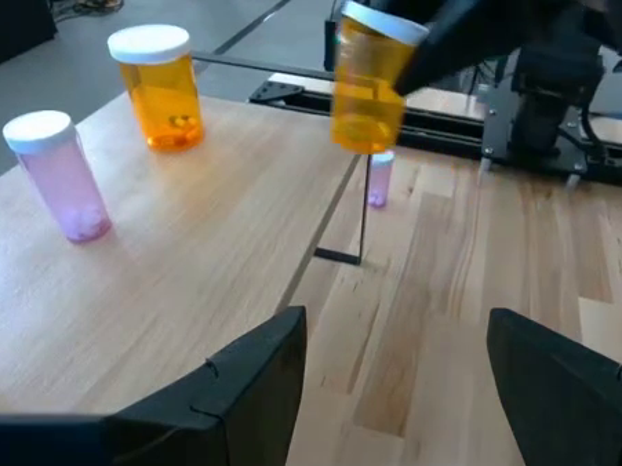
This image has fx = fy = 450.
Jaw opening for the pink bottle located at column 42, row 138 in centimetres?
2.6
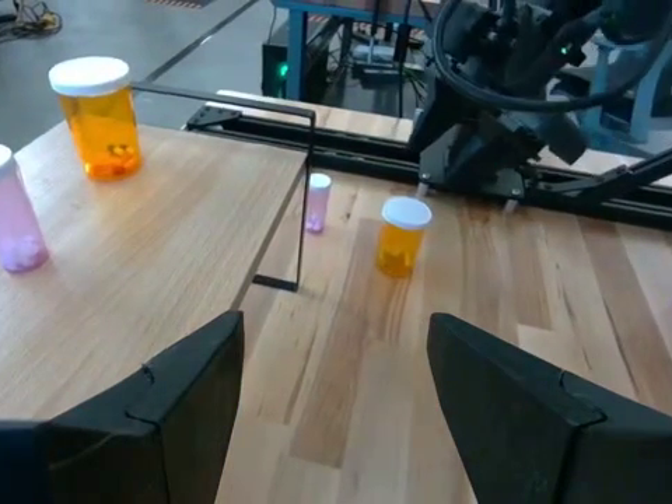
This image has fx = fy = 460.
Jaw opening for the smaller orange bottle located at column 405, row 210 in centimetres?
3.8
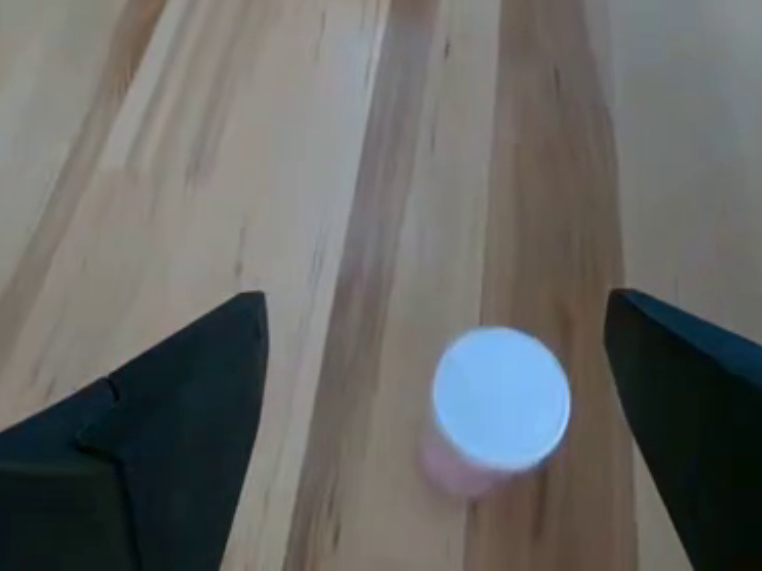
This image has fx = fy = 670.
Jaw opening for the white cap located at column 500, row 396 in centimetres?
2.6
